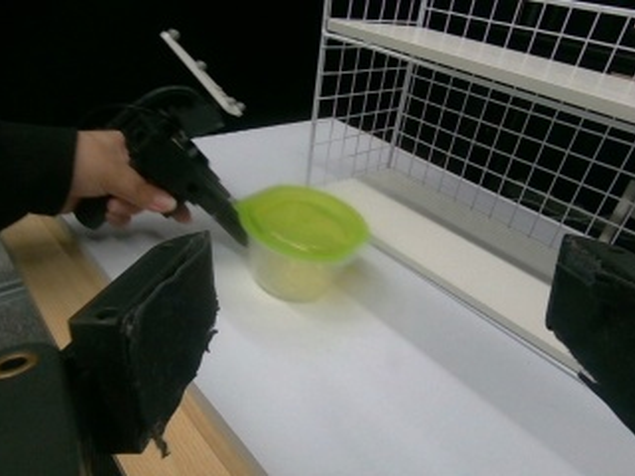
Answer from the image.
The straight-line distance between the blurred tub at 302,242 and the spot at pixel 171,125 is 5 inches.
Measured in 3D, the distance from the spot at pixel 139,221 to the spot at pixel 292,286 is 7 inches.
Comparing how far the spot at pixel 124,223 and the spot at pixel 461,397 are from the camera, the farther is the spot at pixel 124,223.
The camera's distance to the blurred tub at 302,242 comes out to 13 inches.
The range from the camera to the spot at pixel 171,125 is 14 inches.
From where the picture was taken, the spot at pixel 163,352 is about 3 inches away.
